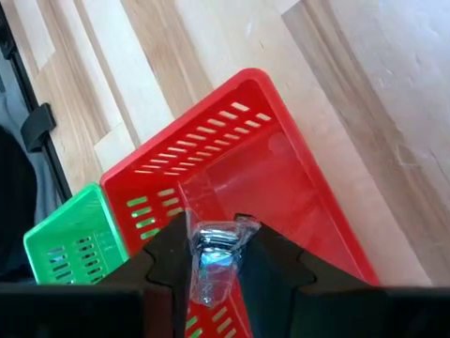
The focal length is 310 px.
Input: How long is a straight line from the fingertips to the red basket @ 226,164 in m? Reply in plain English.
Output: My estimate: 0.085m.
